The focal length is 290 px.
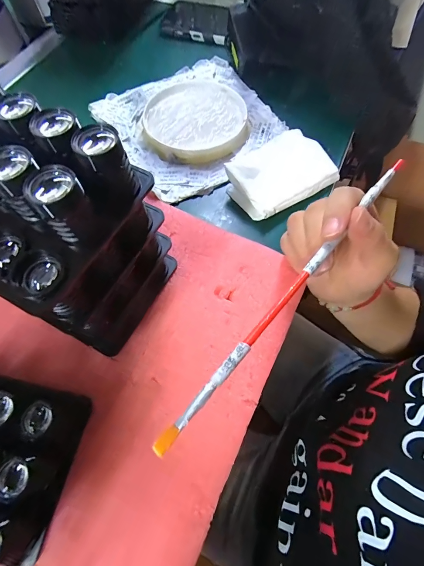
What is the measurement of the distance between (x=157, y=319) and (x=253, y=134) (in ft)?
0.79

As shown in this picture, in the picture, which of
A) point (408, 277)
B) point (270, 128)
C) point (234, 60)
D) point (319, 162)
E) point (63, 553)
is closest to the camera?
point (63, 553)

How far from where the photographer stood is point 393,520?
0.18m

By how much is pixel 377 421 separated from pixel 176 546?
20.0 centimetres

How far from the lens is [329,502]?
23.2 centimetres

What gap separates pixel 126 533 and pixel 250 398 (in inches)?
4.53

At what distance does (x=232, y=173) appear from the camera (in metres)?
0.28

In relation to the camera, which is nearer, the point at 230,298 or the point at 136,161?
the point at 230,298

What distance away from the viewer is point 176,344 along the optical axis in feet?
0.76

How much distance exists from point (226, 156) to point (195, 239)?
0.383 ft

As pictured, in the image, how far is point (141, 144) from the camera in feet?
1.10

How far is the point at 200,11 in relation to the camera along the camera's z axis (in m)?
0.46

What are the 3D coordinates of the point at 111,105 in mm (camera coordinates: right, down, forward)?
(-126, -221, 359)

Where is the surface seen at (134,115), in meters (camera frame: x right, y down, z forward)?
(-0.096, -0.208, 0.358)

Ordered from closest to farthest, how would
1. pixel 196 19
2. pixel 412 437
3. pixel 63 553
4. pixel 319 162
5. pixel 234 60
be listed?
pixel 63 553 < pixel 412 437 < pixel 319 162 < pixel 234 60 < pixel 196 19

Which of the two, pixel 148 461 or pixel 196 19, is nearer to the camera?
pixel 148 461

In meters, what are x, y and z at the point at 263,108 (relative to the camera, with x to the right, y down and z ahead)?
(0.064, -0.215, 0.355)

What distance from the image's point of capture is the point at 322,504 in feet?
0.79

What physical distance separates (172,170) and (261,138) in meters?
0.11

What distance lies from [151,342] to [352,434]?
0.21 m

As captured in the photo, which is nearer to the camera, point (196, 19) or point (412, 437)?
point (412, 437)

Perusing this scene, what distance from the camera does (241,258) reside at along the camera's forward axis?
0.849ft

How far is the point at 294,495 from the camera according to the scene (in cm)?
28.6
